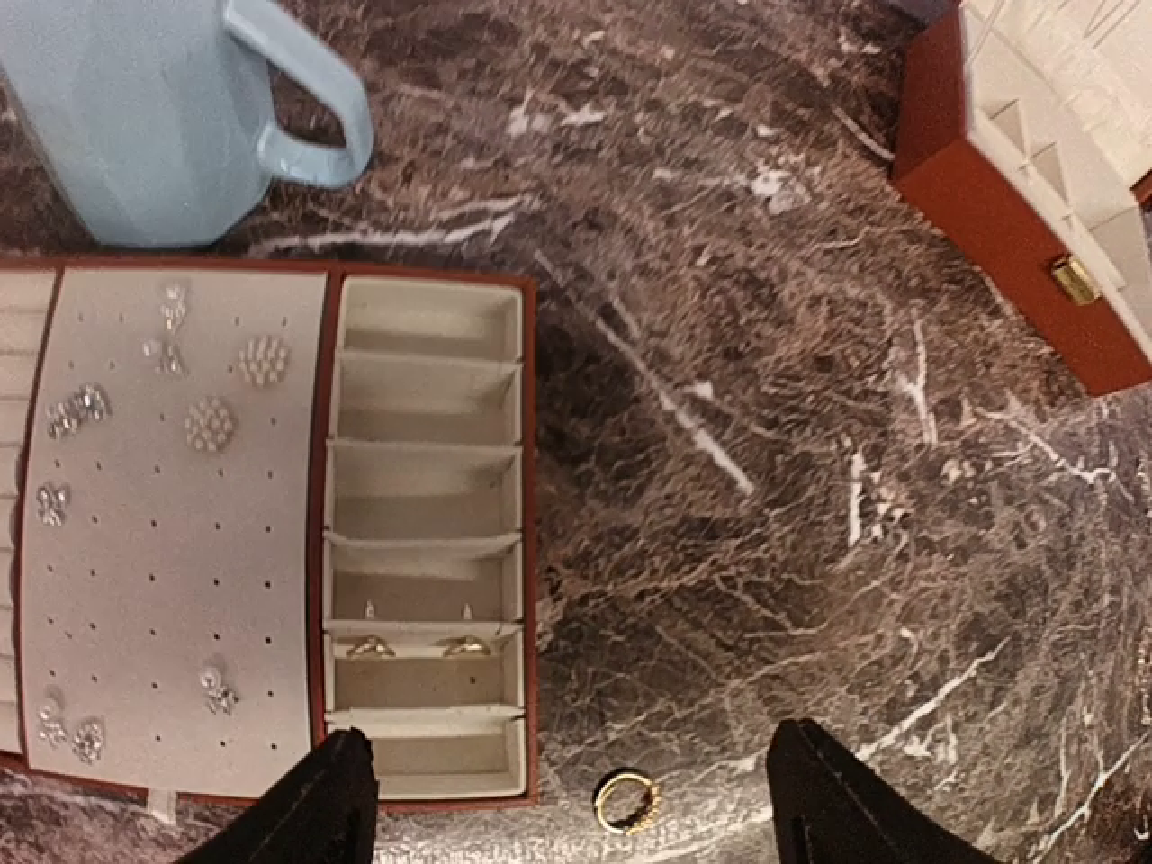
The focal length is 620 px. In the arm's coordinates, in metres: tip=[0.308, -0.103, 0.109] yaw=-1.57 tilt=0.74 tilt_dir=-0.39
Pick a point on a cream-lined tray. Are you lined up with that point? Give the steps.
Cream-lined tray: at (198, 603)
Going straight down, the gripper lands at: (478, 687)
Error right in the image ~ -0.079 m
Error up in the image ~ 0.022 m
Image right, in the arm's axes = (cos(yaw), sin(yaw)) = (cos(-1.57), sin(-1.57)) = (0.001, -1.000)
Image up, in the arm's axes = (-sin(yaw), cos(yaw)) = (1.000, 0.001)
Move = error right * image right + error up * image up = -0.079 * (0.001, -1.000) + 0.022 * (1.000, 0.001) = (0.022, 0.079) m
Goal = tip + move = (0.308, -0.103) + (0.022, 0.079) = (0.330, -0.024) m
Length of the move = sqrt(0.022**2 + 0.079**2) = 0.082 m
Lined up (within 0.02 m)? 0.082 >= 0.02, so no
